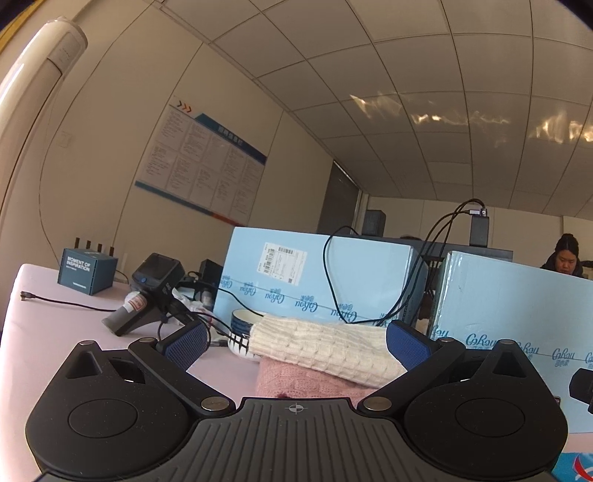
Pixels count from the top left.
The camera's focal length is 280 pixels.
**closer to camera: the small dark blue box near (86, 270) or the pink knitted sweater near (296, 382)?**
the pink knitted sweater

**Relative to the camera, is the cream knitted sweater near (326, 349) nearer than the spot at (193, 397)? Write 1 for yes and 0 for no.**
0

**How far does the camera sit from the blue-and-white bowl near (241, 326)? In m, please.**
0.496 metres

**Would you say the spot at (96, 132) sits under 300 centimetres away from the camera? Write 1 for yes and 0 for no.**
1

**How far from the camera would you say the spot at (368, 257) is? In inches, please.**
19.3 inches

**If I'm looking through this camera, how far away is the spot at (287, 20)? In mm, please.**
1485 millimetres

